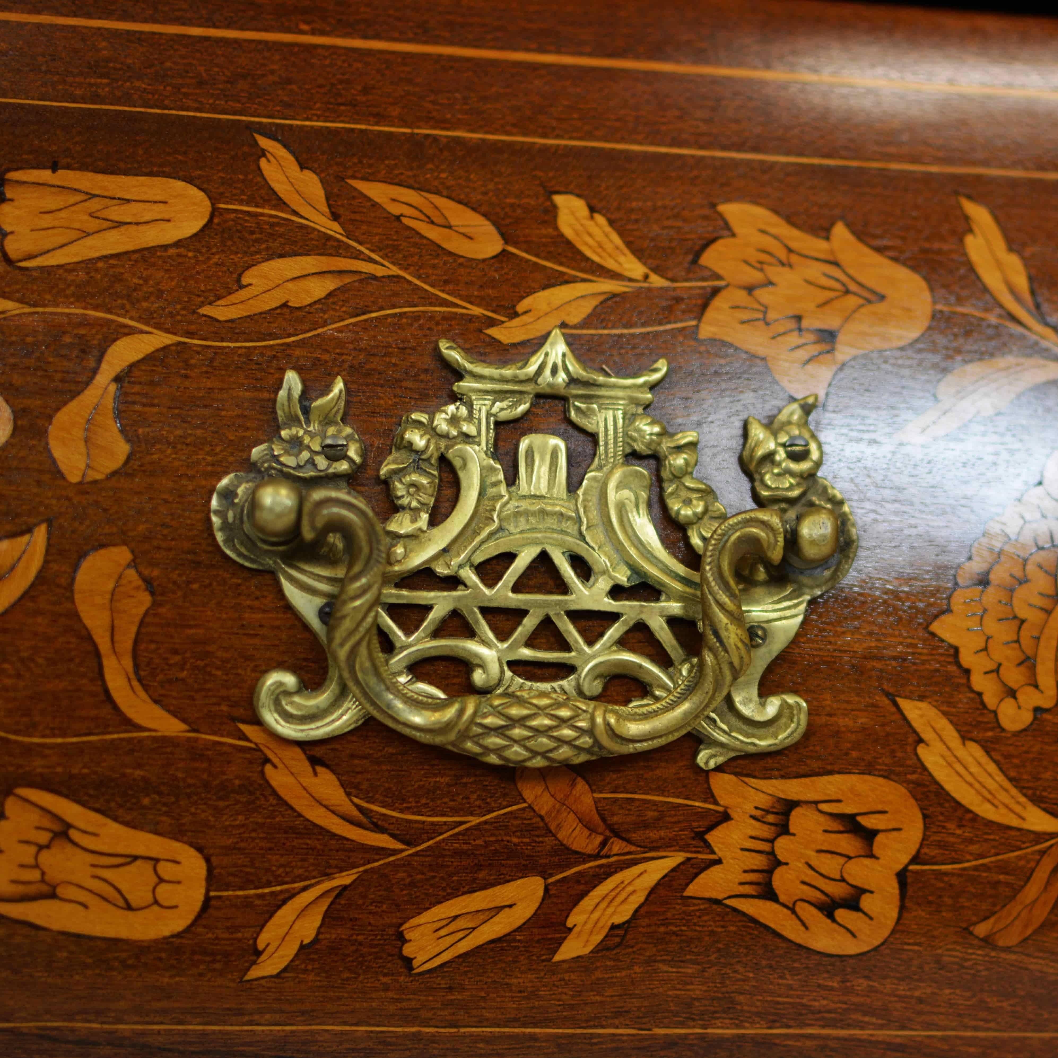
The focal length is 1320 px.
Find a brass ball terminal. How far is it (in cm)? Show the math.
Pixel: (276, 510)
Edge pixels: (275, 544), (276, 477)
Size in the image = sqrt((276 - 275)^2 + (544 - 477)^2) = 67 px
Real size ≈ 1.2 cm
Depth = focal length * real size / size in the image = 1320 * 1.2 / 67 = 23.6 cm
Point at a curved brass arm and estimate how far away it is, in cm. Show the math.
Pixel: (533, 707)
Edge pixels: (330, 643), (745, 669)
Size in the image = sqrt((745 - 330)^2 + (669 - 643)^2) = 416 px
Real size ≈ 8.0 cm
Depth = focal length * real size / size in the image = 1320 * 8.0 / 416 = 25.4 cm
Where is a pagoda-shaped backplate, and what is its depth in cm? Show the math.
Pixel: (541, 536)
Edge pixels: (528, 359), (553, 689)
Size in the image = sqrt((553 - 528)^2 + (689 - 359)^2) = 331 px
Real size ≈ 6.7 cm
Depth = focal length * real size / size in the image = 1320 * 6.7 / 331 = 26.7 cm
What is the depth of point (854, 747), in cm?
27.5
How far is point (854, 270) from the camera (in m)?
0.286
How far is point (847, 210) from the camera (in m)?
0.288
